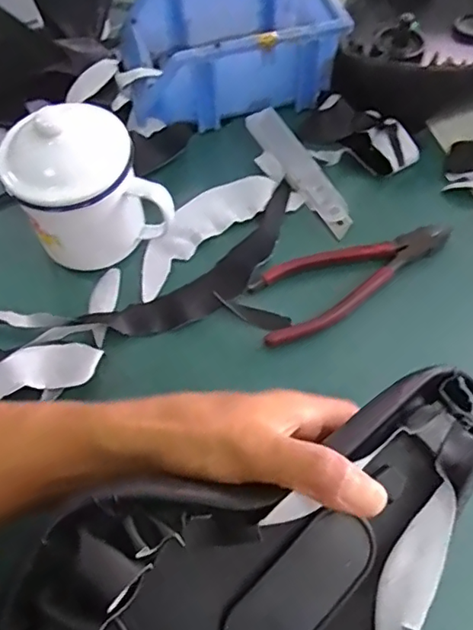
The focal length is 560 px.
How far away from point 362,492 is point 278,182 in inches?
10.91

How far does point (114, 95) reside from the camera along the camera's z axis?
0.458m

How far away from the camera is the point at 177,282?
0.406m

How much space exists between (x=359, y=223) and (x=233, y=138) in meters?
0.135

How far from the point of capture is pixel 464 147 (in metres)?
0.455

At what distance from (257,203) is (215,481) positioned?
0.810 feet

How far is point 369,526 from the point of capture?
0.243 metres

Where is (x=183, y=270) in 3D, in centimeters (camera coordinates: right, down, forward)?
(-3.9, -3.3, 40.9)

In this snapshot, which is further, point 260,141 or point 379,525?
point 260,141

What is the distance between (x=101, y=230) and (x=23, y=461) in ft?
0.598

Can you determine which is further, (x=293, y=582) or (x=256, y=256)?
(x=256, y=256)

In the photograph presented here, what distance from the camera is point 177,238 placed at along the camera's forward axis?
0.413 m

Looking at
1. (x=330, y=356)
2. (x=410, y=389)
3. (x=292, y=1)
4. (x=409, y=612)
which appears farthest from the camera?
(x=292, y=1)

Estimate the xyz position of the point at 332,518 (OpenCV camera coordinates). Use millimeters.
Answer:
(41, 87, 243)

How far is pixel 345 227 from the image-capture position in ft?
1.388

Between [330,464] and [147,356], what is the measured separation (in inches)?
7.39

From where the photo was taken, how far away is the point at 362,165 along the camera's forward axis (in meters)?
0.451

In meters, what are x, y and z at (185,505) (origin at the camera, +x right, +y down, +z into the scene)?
(-0.021, 0.077, 0.228)

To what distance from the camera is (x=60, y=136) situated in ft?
1.073

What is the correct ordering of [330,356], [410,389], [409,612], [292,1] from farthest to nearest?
[292,1] → [330,356] → [410,389] → [409,612]

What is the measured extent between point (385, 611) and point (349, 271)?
0.232 m

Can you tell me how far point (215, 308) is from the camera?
391mm
